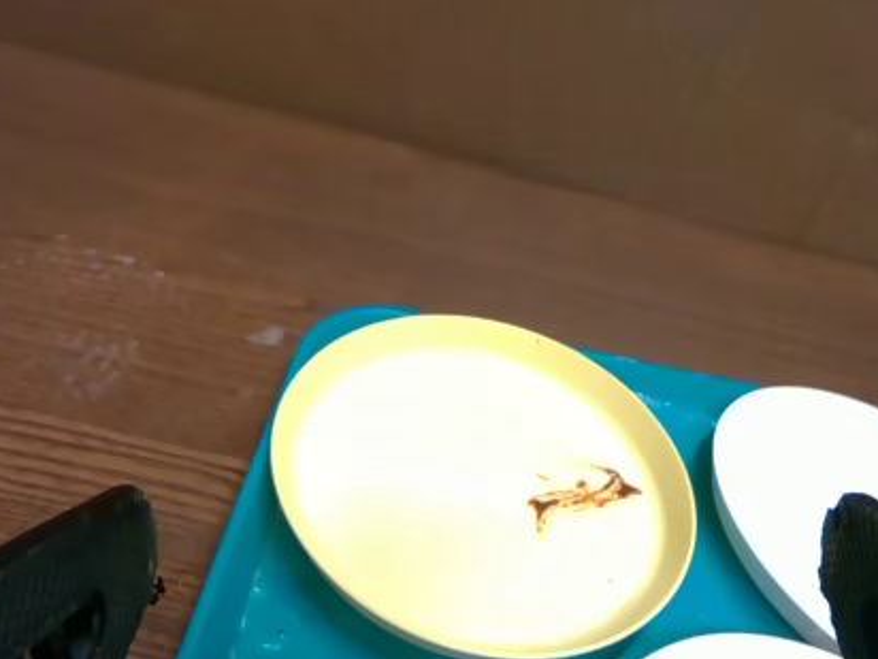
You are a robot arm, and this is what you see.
You point straight at the teal tray at (271, 615) after moving 76 millimeters left and 140 millimeters down.
The white plate at (808, 448) lies ahead of the gripper tips, along the gripper axis, by 229 millimeters.
The approach depth from the fingertips to the yellow-green plate at (484, 487) is about 164 millimeters.
To grasp the white plate at (808, 448), the jaws have to slide right.
Measured along the approach axis, the fingertips are short of the teal tray at (271, 615) by 94 millimeters.
